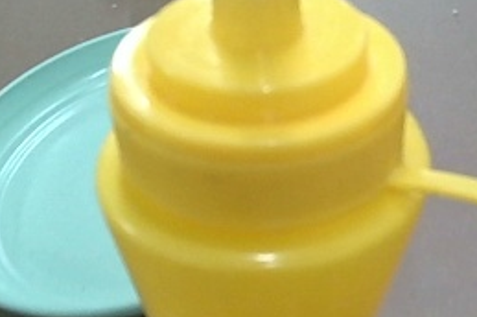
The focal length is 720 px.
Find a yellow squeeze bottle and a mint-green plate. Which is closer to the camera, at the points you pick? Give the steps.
Yellow squeeze bottle: at (258, 140), depth ≈ 8.4 cm
Mint-green plate: at (21, 238), depth ≈ 33.5 cm
Comparison: 8.4 < 33.5
Answer: yellow squeeze bottle
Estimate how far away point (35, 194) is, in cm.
35.7
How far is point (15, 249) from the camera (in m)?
0.330
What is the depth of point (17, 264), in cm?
32.1
